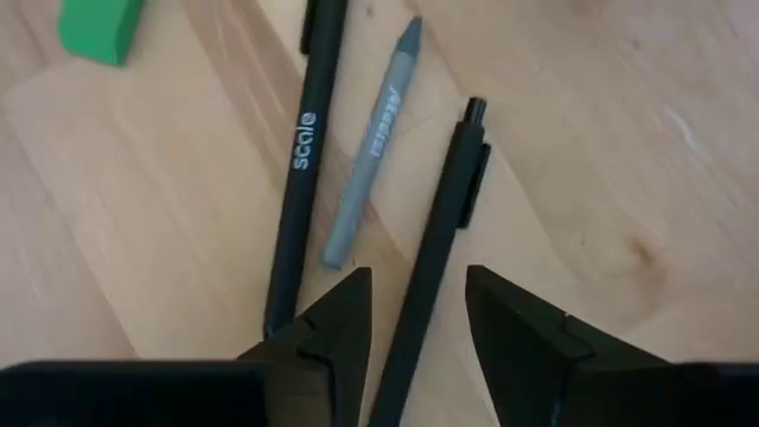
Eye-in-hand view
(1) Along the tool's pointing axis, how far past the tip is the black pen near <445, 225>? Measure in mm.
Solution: Around 17 millimeters
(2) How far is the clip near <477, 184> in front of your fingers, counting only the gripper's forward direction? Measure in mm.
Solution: Around 26 millimeters
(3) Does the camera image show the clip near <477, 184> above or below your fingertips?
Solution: Above
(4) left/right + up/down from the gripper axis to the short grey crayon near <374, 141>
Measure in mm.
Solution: Left by 13 millimeters, then up by 35 millimeters
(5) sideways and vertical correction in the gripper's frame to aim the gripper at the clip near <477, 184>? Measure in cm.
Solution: Right by 2.1 centimeters, then up by 2.1 centimeters
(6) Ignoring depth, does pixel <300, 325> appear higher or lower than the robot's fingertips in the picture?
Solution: Lower
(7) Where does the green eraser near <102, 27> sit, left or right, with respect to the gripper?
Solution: Left
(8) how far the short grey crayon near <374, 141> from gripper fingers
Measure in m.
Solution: Around 0.046 meters
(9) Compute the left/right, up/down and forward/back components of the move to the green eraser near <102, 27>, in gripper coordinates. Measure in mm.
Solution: Left by 102 millimeters, then up by 70 millimeters, then forward by 43 millimeters
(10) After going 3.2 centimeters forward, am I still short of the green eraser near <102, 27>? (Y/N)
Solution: Y
